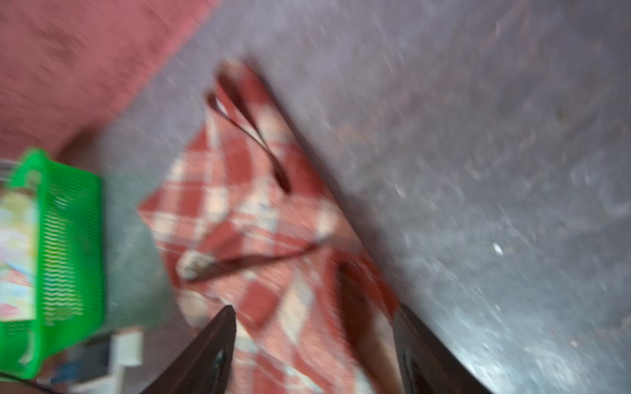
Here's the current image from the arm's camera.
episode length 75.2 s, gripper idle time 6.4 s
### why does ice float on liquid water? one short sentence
Ice is less dense than liquid water because its molecules are spaced farther apart.

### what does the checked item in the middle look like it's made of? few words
woven fabric

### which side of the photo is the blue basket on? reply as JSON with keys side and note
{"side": "left", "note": "the basket is green, not blue"}

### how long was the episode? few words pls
75.2 s

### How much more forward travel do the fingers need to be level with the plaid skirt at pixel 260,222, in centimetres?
15

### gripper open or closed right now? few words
open

